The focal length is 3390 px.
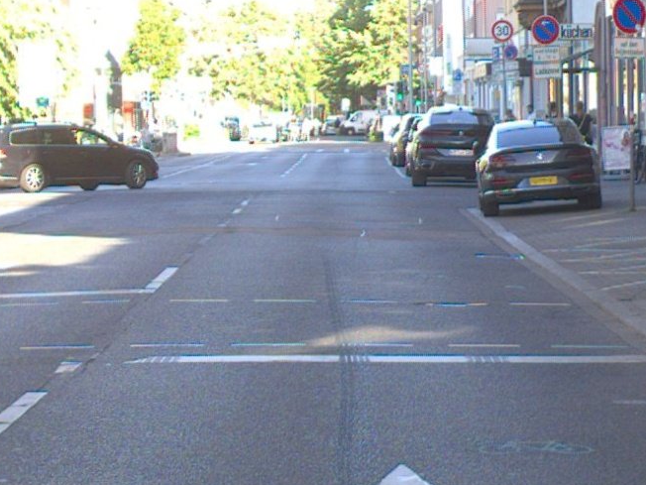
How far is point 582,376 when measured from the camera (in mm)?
19771

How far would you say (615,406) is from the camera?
696 inches

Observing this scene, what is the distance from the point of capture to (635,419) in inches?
663

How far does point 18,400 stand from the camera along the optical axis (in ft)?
59.6

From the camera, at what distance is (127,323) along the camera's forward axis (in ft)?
81.3

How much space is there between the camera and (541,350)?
864 inches

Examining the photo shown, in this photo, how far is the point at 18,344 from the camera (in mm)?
22715
